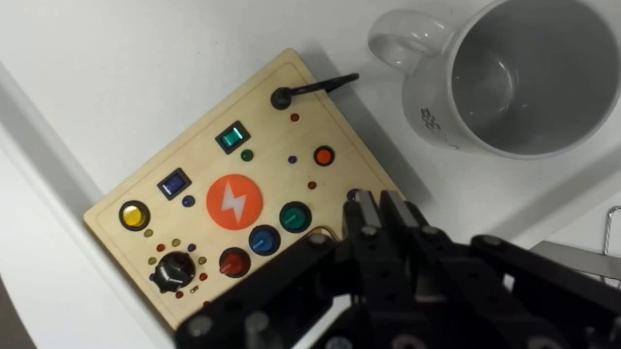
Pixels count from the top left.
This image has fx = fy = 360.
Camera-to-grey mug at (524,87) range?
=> roughly 239 millimetres
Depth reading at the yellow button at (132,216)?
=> roughly 256 millimetres
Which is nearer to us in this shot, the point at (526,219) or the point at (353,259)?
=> the point at (353,259)
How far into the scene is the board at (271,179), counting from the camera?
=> roughly 250 millimetres
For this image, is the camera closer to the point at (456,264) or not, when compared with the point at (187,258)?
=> yep
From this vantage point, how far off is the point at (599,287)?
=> roughly 102 millimetres
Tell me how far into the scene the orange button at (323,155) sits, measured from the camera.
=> roughly 244 millimetres
